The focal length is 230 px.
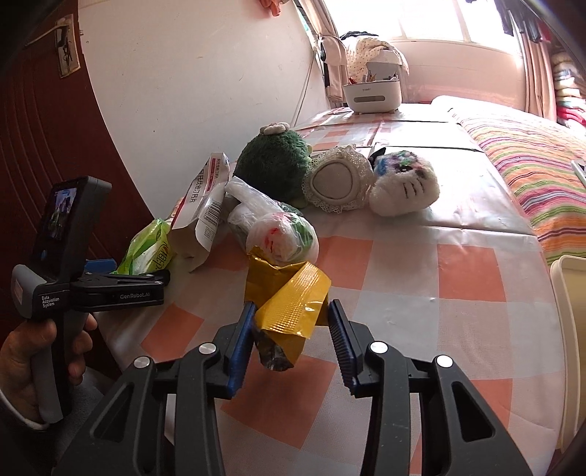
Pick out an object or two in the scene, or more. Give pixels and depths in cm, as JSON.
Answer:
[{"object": "checked table", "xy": [458, 293], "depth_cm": 12.2}, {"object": "crumpled yellow wrapper", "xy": [293, 297], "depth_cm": 10.7}]

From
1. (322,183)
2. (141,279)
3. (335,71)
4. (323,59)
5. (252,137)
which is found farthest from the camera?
(335,71)

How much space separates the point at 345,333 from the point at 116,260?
1.497 ft

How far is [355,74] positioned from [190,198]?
2.022 meters

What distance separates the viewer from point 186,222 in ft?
0.711

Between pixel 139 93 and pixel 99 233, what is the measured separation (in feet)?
1.395

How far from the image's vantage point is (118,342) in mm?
171

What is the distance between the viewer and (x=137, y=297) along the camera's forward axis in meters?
0.154

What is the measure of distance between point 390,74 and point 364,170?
2.038 metres

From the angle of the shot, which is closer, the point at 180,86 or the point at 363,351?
the point at 363,351

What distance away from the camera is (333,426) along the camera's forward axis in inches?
3.49

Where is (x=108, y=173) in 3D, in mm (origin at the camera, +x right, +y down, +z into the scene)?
(-349, -143, 303)

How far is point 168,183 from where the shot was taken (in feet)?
1.879

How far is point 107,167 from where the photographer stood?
11.70 inches

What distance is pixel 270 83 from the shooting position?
869 millimetres

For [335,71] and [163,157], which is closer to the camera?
[163,157]

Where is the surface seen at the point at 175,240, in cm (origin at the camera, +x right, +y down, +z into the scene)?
(-12.7, -0.9, 22.1)

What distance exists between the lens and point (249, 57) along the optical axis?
717 millimetres
